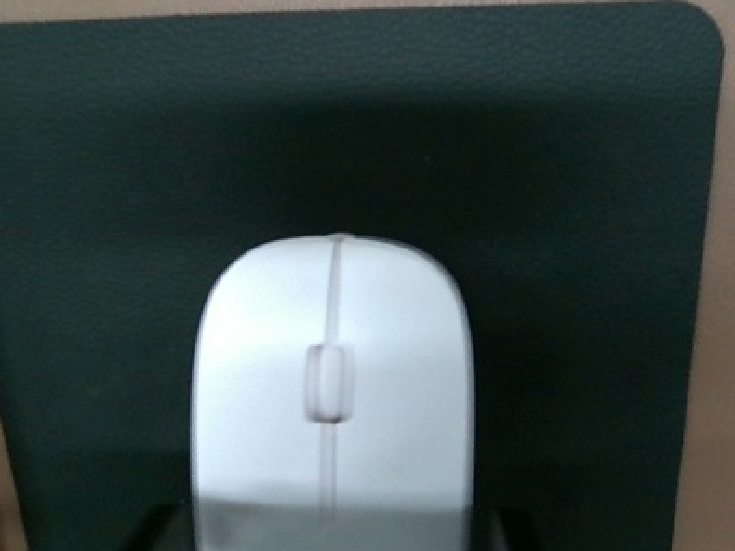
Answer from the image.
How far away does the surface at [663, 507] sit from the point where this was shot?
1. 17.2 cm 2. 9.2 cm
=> 1
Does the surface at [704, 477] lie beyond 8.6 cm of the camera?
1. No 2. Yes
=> 2
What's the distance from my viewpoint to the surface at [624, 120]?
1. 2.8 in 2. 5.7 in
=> 2
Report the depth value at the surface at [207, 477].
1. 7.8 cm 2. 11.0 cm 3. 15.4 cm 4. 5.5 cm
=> 3
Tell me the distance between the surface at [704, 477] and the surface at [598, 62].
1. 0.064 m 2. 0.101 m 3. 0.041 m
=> 2
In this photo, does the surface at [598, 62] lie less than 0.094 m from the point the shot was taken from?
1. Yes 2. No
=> 2
